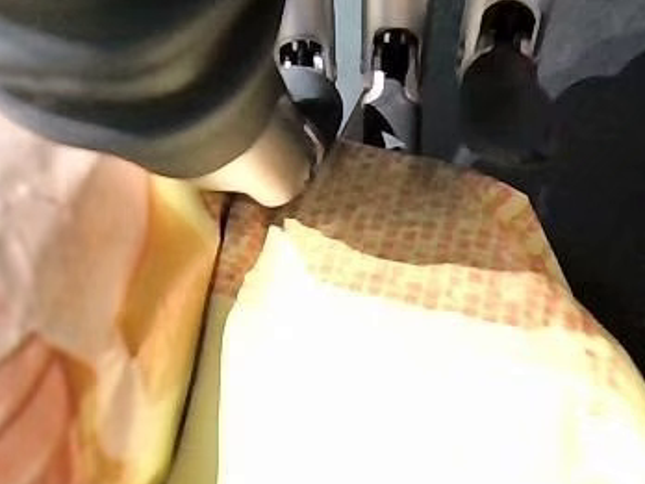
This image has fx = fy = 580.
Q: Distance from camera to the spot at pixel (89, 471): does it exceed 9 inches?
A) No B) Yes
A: A
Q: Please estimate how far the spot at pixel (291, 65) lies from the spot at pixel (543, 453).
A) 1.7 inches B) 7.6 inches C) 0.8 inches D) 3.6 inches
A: D
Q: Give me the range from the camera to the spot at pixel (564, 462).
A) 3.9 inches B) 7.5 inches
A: A
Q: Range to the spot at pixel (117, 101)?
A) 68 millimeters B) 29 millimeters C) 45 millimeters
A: A
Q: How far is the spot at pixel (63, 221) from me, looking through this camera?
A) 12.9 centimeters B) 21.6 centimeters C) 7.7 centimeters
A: A
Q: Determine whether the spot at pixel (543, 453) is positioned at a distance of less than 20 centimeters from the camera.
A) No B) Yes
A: B
